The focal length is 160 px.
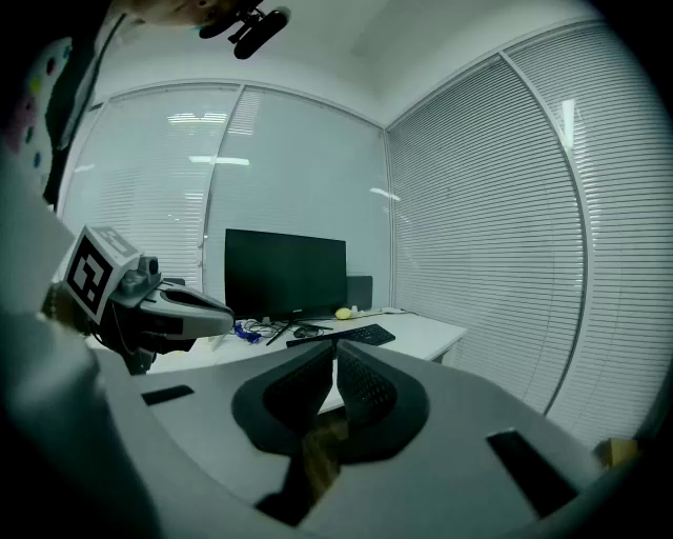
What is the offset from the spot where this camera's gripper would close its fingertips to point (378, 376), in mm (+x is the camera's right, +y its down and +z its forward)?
(27, 0, -41)

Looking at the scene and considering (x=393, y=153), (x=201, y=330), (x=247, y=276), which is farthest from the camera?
(x=393, y=153)

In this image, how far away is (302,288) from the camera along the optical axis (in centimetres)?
74.4

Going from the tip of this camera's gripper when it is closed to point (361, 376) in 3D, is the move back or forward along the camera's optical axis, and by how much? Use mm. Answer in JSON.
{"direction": "back", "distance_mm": 29}

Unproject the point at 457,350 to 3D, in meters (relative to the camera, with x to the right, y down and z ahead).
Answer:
(0.699, 0.487, 0.718)

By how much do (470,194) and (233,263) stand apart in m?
1.216

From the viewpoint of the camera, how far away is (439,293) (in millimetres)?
873

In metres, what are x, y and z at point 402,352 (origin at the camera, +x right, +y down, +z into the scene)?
(0.253, 0.332, 0.539)

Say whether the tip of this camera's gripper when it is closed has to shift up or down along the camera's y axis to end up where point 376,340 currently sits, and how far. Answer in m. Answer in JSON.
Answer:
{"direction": "down", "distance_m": 0.258}

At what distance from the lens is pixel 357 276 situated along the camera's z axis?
3.376 ft

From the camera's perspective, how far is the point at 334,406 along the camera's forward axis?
1.051 feet

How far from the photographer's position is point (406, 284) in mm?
1117

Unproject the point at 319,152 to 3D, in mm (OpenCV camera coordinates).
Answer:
(-118, -788, 970)

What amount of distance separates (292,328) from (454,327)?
85.5 centimetres

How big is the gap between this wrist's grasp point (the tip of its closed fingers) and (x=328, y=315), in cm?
88.1

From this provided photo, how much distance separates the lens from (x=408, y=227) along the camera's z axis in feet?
3.630

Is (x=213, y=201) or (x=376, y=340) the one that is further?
(x=213, y=201)

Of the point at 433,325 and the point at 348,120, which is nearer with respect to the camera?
the point at 433,325

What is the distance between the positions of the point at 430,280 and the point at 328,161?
41.73 inches

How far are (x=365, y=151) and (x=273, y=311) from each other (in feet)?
4.438

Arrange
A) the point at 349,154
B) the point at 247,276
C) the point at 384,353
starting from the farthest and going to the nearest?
the point at 349,154 > the point at 247,276 > the point at 384,353

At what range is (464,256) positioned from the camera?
2.424ft

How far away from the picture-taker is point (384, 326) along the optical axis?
800 mm

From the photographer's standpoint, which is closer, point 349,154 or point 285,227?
point 285,227

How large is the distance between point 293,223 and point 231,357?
73.5 cm

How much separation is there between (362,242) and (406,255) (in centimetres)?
34.7

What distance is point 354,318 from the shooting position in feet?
3.063
